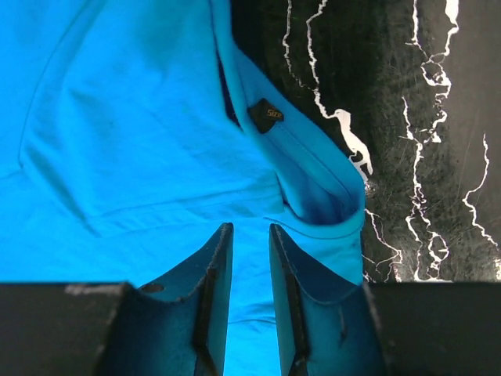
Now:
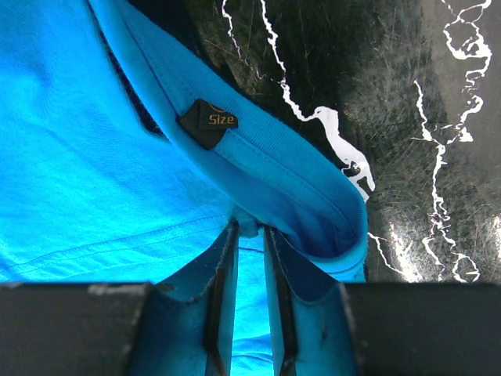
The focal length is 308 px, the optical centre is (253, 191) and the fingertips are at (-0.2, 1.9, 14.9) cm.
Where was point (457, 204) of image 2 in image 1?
[431, 190]
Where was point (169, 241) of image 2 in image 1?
[216, 205]
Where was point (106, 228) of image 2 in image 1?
[170, 190]
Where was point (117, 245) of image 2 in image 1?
[175, 205]
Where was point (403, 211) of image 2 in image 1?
[392, 192]
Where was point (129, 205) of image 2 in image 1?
[194, 173]
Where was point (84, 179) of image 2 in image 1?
[166, 150]
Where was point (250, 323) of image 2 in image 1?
[264, 285]
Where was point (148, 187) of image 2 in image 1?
[212, 160]
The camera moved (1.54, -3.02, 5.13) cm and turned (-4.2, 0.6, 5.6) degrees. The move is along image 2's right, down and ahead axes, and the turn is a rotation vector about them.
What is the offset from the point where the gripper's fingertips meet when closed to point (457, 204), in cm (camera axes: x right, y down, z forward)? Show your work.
Match in image 1: (431, 190)
Lens distortion: small
Without the rotation = (431, 190) rotated by (4.2, -0.6, -5.6) degrees = (426, 150)
Shift in y = 150 - 204 = -54 px
Pixels from centre = 150 - 191 = -41 px
Depth = (focal length × move down - pixels from centre × move ahead) / shift = (308 × (-3.02) - (-41) × 5.13) / (-54) = (-930.16 - (-210.33)) / (-54) = -719.83 / (-54) = 13.3 cm
Right of the camera = (x - centre x) × depth / focal length = (457 - 253) × 13.3 / 308 = 8.8 cm
Down from the camera = (y - centre y) × depth / focal length = (204 - 191) × 13.3 / 308 = 0.6 cm
Offset = (right, down, depth) - fingertips = (8.8, 0.6, 13.3) - (-0.2, 1.9, 14.9) = (9.0, -1.3, -1.6) cm
Is that point where the fingertips would close? no
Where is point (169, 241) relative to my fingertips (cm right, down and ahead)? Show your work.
Match in image 1: (216, 205)
Lens distortion: small
Without the rotation = (216, 205) rotated by (4.2, -0.6, -5.6) degrees = (213, 186)
Shift in y = 186 - 241 = -55 px
Pixels from centre = 186 - 191 = -5 px
Depth = (focal length × move down - pixels from centre × move ahead) / shift = (308 × (-3.02) - (-5) × 5.13) / (-55) = (-930.16 - (-25.65)) / (-55) = -904.51 / (-55) = 16.4 cm
Right of the camera = (x - centre x) × depth / focal length = (169 - 253) × 16.4 / 308 = -4.5 cm
Down from the camera = (y - centre y) × depth / focal length = (241 - 191) × 16.4 / 308 = 2.7 cm
Offset = (right, down, depth) - fingertips = (-4.5, 2.7, 16.4) - (-0.2, 1.9, 14.9) = (-4.3, 0.8, 1.5) cm
Is that point where the fingertips would close? maybe
